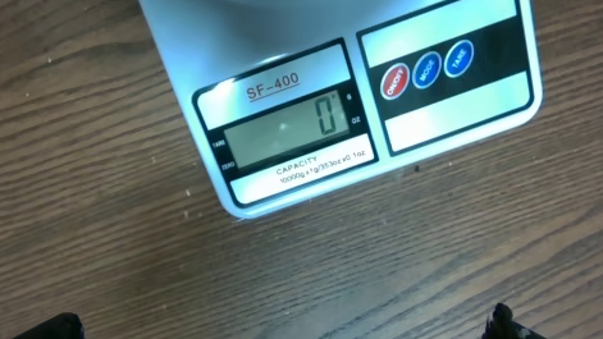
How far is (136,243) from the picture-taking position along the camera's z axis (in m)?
0.204

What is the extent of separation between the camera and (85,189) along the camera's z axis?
19.9cm

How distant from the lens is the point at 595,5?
20.0 centimetres

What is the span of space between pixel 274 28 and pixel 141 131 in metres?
0.080

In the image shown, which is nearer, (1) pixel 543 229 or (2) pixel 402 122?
(2) pixel 402 122

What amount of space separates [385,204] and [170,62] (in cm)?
11.9

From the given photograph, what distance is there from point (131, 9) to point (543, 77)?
0.641 ft

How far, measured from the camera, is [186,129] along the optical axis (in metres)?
0.198

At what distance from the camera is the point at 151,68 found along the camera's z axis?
7.62 inches

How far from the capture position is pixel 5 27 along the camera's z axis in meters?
0.188

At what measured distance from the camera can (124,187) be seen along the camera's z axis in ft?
0.657

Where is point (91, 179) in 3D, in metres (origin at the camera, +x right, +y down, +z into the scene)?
(-0.102, 0.005, 0.199)

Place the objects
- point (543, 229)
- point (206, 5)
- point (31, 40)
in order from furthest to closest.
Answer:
point (543, 229)
point (31, 40)
point (206, 5)

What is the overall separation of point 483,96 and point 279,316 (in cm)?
14.4

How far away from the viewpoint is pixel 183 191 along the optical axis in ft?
0.662

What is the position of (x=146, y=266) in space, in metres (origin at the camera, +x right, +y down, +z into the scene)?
(-0.078, 0.049, 0.206)

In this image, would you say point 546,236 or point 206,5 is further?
point 546,236

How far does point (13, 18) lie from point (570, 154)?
0.272 meters

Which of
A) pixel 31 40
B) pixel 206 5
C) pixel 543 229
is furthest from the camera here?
pixel 543 229

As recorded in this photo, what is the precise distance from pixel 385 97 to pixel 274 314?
121 millimetres

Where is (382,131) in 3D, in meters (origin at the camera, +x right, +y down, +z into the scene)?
(0.036, -0.017, 0.187)

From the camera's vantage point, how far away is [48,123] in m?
0.194

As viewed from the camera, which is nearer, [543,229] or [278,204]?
[278,204]
